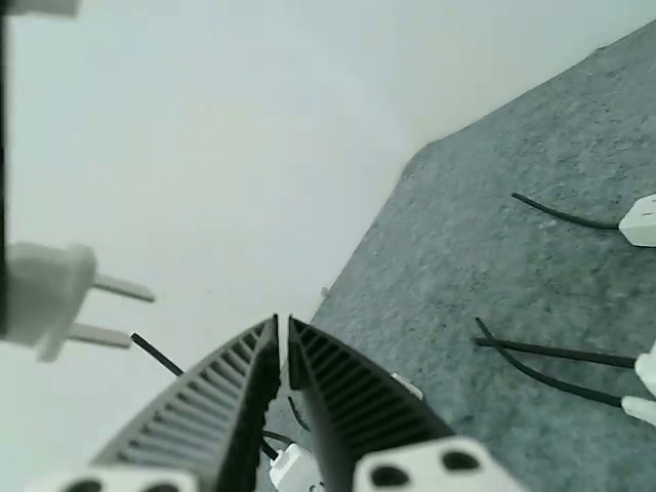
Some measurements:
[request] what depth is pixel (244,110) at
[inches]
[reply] 24.6 inches
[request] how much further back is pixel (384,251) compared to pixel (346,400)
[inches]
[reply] 19.4 inches
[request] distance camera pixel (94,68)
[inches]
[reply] 20.8 inches
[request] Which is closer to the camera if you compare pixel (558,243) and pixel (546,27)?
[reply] pixel (558,243)
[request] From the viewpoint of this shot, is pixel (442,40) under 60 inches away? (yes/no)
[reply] yes
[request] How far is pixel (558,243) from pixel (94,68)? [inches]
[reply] 20.2 inches
